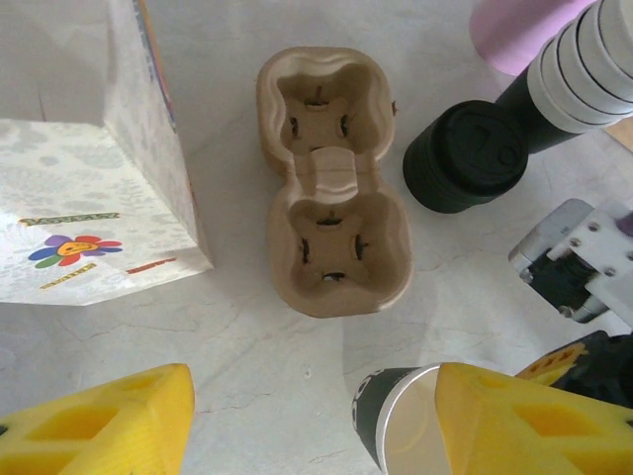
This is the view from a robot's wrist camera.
> depth from camera for the pulp cup carrier at pixel (331, 187)
(Unit: cm) Round it. Don't use digits.
thirty centimetres
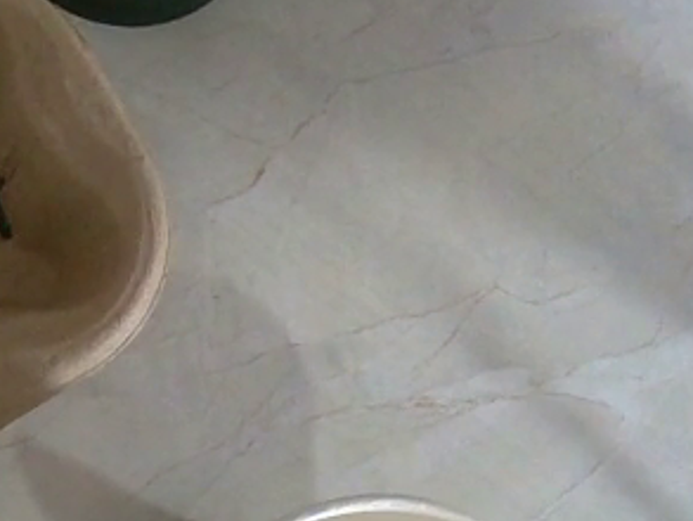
> depth from camera for the point at (663, 91)
(Unit: cm) Round it. Don't use digits.
thirty-eight centimetres
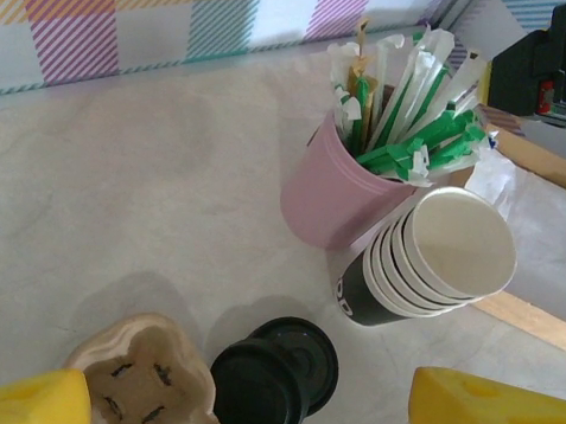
> depth from camera for the point at (408, 386)
(Unit: cm) Round it. Don't use digits.
forty-eight centimetres
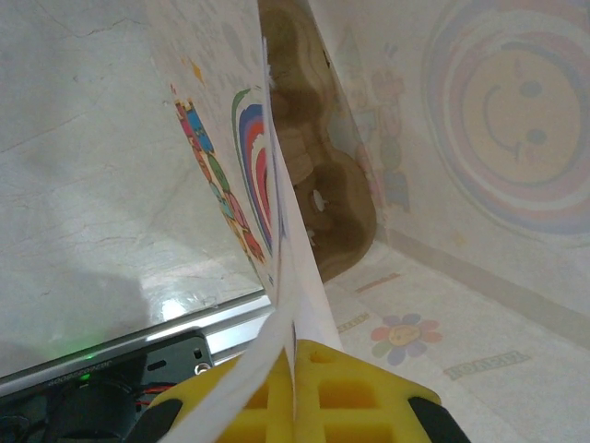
> depth from camera for the brown cup carrier at pixel (323, 185)
(Unit: cm) Round it. Don't use digits.
thirty-one centimetres
